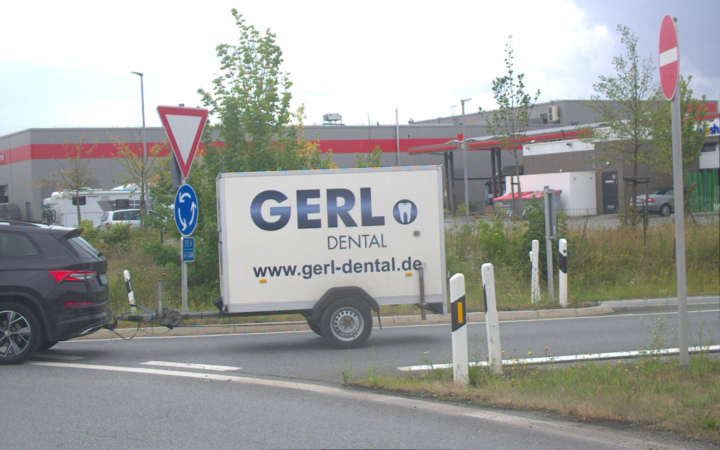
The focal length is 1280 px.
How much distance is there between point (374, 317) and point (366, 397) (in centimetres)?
395

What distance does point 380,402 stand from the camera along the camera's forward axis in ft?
34.5

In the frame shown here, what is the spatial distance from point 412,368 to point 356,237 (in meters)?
2.74

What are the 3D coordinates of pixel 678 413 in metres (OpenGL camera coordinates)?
(2.25, -1.35, -9.04)

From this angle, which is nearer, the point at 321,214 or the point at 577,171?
the point at 321,214

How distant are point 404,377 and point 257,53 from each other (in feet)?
71.7

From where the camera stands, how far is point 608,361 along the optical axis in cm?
1131

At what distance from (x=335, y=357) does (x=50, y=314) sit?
10.7 ft

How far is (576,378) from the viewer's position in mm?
10488

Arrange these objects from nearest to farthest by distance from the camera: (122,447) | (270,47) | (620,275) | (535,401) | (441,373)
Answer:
(122,447) < (535,401) < (441,373) < (620,275) < (270,47)

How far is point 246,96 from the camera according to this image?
30986mm

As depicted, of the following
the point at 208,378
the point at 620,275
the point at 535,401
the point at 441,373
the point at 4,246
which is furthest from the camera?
the point at 620,275

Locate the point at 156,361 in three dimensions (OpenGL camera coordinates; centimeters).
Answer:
(-224, -156, -1431)

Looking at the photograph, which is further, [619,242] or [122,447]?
[619,242]

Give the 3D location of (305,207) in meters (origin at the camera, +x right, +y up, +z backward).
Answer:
(-0.60, 0.15, -14.84)

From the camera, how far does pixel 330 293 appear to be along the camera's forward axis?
1487 cm

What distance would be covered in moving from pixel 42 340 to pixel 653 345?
22.1 ft

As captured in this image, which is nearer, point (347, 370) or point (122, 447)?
point (122, 447)

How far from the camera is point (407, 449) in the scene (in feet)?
27.1

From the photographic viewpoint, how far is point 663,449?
813 cm

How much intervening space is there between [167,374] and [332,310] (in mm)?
3101

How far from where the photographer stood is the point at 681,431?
28.3 ft

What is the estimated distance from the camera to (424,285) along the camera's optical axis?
15.0 m
